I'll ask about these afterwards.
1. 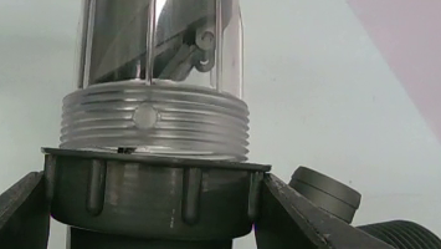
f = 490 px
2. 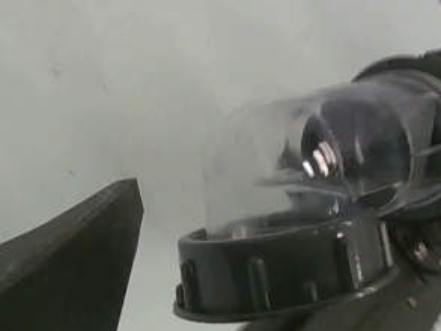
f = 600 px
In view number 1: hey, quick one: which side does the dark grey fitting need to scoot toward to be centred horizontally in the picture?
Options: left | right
right

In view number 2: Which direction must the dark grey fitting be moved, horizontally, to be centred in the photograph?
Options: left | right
left

